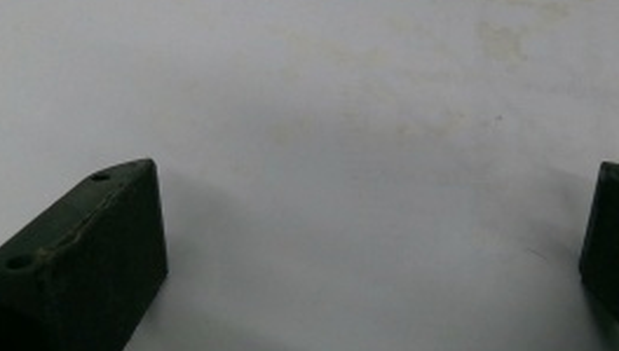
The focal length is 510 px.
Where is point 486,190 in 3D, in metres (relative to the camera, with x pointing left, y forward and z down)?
(-0.044, 0.124, 0.004)

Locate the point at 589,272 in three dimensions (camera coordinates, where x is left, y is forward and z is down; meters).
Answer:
(-0.060, 0.107, 0.021)

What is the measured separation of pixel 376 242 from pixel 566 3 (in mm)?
88

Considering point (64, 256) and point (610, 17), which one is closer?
point (64, 256)

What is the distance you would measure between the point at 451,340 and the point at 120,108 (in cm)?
10.1

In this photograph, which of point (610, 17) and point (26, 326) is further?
point (610, 17)

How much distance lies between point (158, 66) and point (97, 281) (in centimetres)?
7.7

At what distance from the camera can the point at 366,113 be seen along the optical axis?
13.2 cm

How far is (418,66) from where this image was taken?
0.136 m

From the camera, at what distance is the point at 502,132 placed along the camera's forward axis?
0.129m

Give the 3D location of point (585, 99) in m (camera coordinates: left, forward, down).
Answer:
(-0.072, 0.130, -0.020)

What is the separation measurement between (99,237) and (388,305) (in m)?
0.067

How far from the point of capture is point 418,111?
5.19 inches

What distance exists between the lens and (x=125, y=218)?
0.086 meters

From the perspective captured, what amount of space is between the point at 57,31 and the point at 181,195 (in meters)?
0.061

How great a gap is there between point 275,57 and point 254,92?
0.012 meters

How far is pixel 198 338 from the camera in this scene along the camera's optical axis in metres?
0.118

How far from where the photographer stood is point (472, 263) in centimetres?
11.9

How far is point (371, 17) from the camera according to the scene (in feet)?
0.464

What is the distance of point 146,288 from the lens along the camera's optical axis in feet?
0.303
